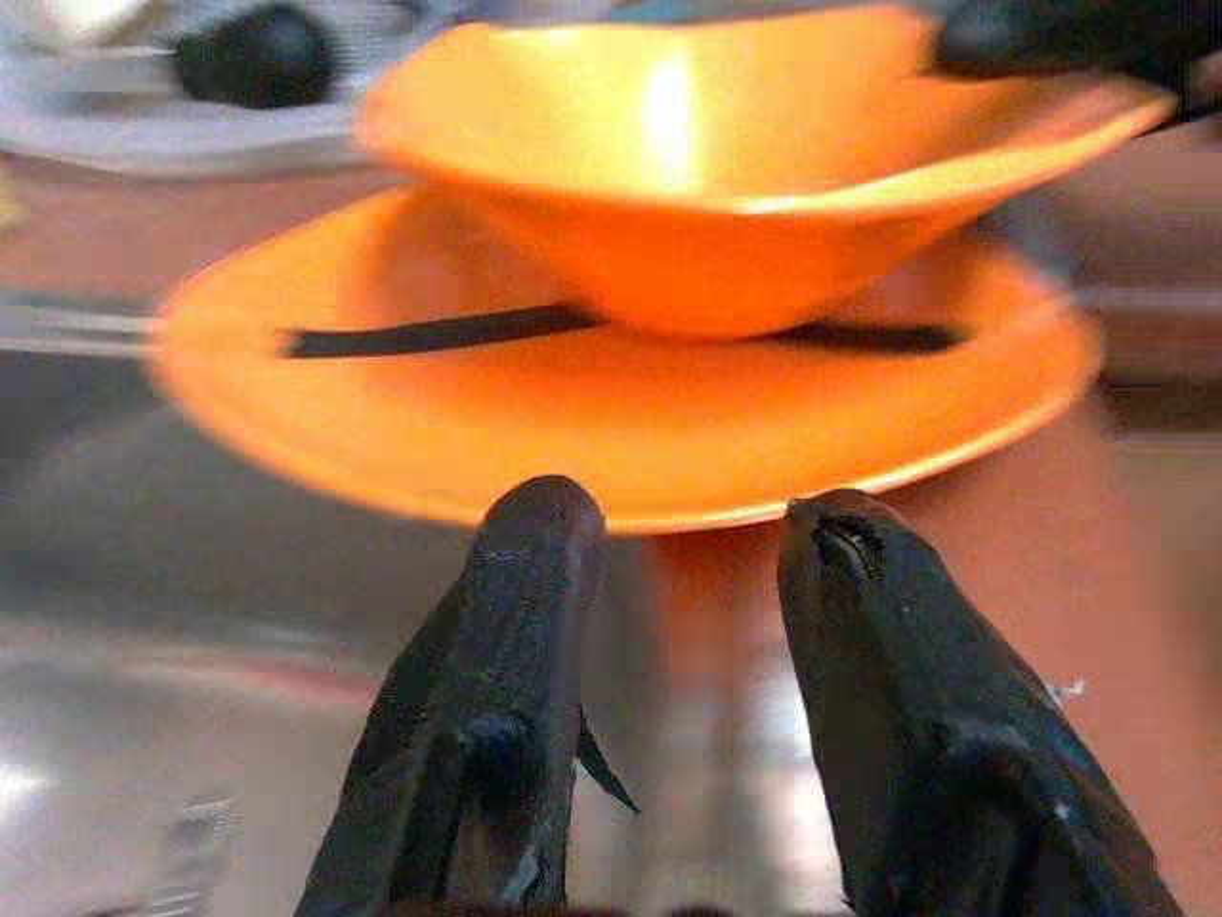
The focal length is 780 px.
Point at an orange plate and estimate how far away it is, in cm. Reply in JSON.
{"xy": [684, 434], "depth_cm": 17.2}
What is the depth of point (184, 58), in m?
0.34
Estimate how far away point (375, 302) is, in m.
0.22
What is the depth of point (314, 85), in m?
0.34
